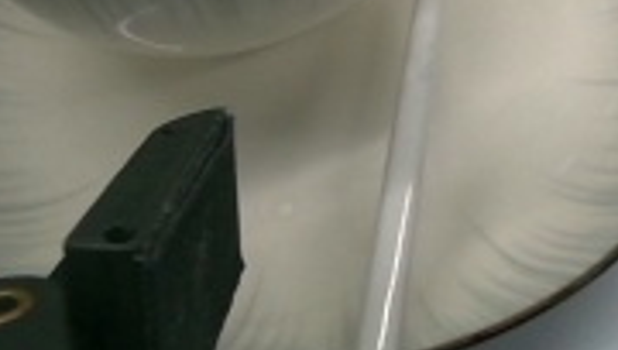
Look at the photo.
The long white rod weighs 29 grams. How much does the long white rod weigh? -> 29 grams
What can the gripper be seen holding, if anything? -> Nothing that can be seen
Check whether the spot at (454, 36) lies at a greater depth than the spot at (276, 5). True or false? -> true
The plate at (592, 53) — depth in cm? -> 16.8
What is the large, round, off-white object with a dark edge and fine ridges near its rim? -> It is a plate.
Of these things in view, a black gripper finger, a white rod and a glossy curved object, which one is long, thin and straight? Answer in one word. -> Rod
